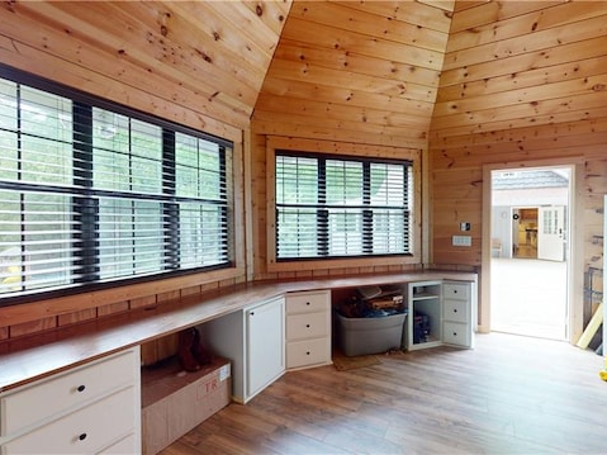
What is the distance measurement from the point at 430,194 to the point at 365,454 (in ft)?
9.85

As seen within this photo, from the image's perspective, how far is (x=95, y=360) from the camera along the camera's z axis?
5.18 feet

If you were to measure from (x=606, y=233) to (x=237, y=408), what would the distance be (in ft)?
10.9

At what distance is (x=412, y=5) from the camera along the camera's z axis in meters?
2.57

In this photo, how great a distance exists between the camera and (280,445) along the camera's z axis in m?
1.98

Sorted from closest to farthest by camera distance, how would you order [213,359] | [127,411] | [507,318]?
[127,411] < [213,359] < [507,318]

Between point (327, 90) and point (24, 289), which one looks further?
point (327, 90)

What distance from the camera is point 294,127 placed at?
3388 mm

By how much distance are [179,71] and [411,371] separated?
3126 mm

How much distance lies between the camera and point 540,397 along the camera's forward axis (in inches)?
89.7

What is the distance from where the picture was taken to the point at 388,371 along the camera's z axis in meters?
2.84

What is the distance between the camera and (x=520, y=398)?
7.47 feet

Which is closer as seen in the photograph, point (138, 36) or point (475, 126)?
point (138, 36)

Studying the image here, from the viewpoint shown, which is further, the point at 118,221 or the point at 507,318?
the point at 507,318

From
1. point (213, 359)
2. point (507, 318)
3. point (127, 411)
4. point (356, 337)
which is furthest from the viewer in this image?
point (507, 318)

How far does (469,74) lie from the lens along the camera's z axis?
3.10 metres

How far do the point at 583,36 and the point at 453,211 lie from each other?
201 centimetres

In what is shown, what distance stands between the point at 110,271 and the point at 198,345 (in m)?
0.80

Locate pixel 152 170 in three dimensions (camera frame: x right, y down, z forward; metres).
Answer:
(-1.10, -0.43, 2.52)

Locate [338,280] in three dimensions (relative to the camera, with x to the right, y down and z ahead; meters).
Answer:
(0.39, 0.55, 3.31)

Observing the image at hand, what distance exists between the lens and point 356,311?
331 centimetres

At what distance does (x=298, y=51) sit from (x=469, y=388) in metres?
3.19

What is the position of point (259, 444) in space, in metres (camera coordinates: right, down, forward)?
(-0.26, 1.33, 2.01)
